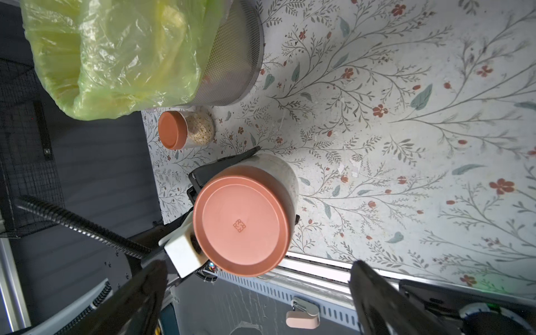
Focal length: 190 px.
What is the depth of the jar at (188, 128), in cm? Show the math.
Real size ≈ 12.7 cm
Opposite edges: (158, 131), (213, 126)
Apparent size = √((213 − 158)² + (131 − 126)²) = 55 px
Depth = focal length × real size / apparent size = 190 × 12.7 / 55 = 43.9 cm
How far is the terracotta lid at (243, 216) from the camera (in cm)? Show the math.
Real size ≈ 8.3 cm
Opposite edges: (233, 273), (252, 166)
Apparent size = √((252 − 233)² + (273 − 166)²) = 109 px
Depth = focal length × real size / apparent size = 190 × 8.3 / 109 = 14.5 cm
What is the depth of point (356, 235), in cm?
34.0
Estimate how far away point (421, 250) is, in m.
0.290
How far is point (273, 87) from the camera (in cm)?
38.7
